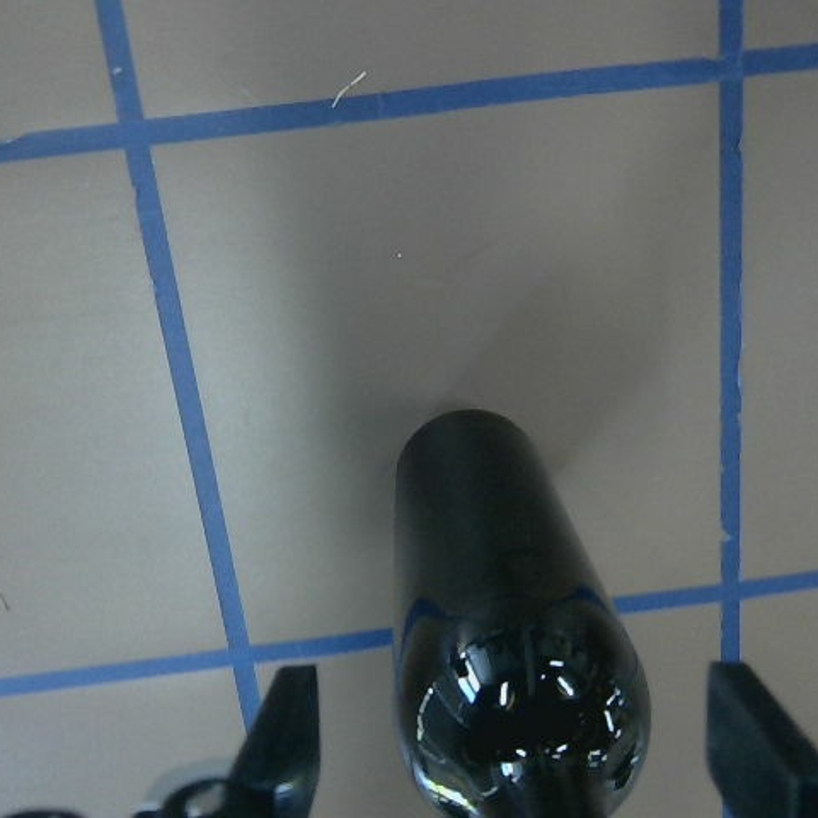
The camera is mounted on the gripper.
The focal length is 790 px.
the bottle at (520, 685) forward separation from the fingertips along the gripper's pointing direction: 2 cm
